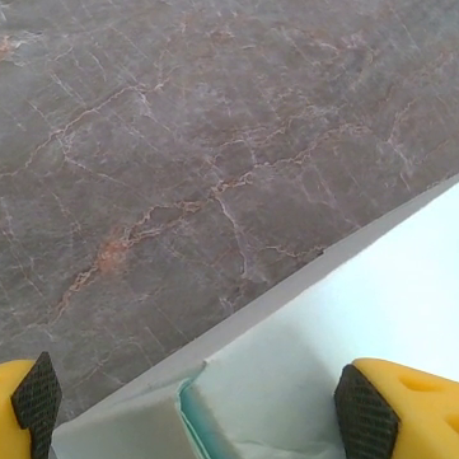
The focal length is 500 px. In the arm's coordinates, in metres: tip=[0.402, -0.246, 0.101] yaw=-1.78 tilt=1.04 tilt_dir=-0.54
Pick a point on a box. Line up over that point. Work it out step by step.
Box: pixel (398, 300)
Going straight down, the gripper lands at: (194, 384)
Error right in the image ≈ 0.049 m
Error up in the image ≈ 0.021 m
Image right, in the arm's axes = (cos(yaw), sin(yaw)) = (cos(-1.78), sin(-1.78)) = (-0.208, -0.978)
Image up, in the arm's axes = (-sin(yaw), cos(yaw)) = (0.978, -0.208)
Move = error right * image right + error up * image up = 0.049 * (-0.208, -0.978) + 0.021 * (0.978, -0.208) = (0.010, -0.052) m
New position = tip + move = (0.402, -0.246) + (0.010, -0.052) = (0.412, -0.298) m
Length of the move = sqrt(0.010^2 + (-0.052)^2) = 0.053 m
Lined up before the move (within 0.02 m)? 0.053 >= 0.02, so no
